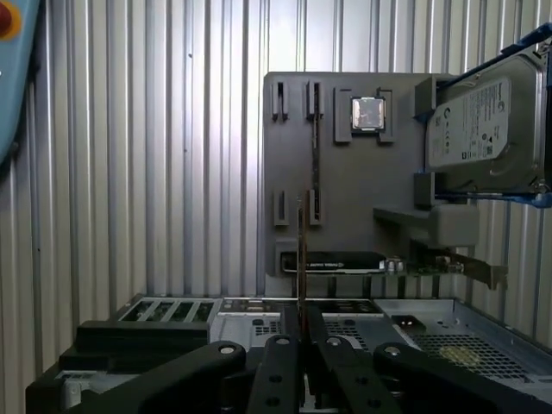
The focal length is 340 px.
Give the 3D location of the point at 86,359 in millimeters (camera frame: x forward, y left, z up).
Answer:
(211, 119, -93)

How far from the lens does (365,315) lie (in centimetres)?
31.8

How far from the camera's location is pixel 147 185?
0.356 metres

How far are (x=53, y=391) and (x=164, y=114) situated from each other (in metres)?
0.258

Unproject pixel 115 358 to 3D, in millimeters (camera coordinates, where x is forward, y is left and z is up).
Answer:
(215, 103, -94)

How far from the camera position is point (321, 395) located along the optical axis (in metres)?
0.103

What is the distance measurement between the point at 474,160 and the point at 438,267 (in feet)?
0.314

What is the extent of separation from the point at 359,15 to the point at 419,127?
0.134 metres

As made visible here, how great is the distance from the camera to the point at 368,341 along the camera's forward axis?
265 millimetres

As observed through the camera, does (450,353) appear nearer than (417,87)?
Yes

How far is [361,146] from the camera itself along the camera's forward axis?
0.353 meters

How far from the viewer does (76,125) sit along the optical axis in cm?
34.8

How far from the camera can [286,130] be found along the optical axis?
13.79 inches

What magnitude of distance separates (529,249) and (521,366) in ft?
0.578

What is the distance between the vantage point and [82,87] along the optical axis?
34.6 cm

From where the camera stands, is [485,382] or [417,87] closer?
[485,382]

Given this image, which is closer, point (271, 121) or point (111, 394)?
point (111, 394)
